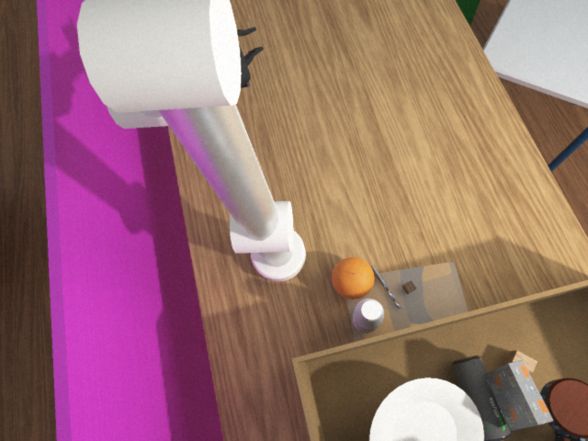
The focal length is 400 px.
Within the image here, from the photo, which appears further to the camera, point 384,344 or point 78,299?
point 384,344

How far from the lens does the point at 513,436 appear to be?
712 mm

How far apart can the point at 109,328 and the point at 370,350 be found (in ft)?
1.57

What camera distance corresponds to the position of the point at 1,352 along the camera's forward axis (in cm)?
160.7

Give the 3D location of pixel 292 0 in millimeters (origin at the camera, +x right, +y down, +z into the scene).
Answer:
(-4, -607, 1113)

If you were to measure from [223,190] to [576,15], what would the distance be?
141.7cm

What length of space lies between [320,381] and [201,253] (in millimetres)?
369

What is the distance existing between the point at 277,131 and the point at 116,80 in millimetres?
704

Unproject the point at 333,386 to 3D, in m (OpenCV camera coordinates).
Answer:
(0.075, 0.317, 0.772)

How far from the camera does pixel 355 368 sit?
30.64 inches

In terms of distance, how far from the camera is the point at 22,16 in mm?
2233

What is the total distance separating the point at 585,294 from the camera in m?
0.78

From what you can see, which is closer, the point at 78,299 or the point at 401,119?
the point at 78,299

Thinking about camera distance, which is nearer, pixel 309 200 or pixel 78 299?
pixel 78 299

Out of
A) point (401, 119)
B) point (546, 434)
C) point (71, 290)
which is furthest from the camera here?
point (401, 119)

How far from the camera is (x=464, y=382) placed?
711 mm

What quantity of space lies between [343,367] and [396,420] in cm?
13.8

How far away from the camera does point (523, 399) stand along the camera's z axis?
2.040 feet

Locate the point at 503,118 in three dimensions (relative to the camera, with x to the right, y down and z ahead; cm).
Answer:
(47.9, -23.2, 92.2)

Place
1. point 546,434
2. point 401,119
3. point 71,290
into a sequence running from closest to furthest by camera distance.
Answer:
1. point 71,290
2. point 546,434
3. point 401,119

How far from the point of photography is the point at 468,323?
2.567ft

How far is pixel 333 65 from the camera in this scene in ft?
3.36

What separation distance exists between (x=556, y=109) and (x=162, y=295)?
1711 millimetres
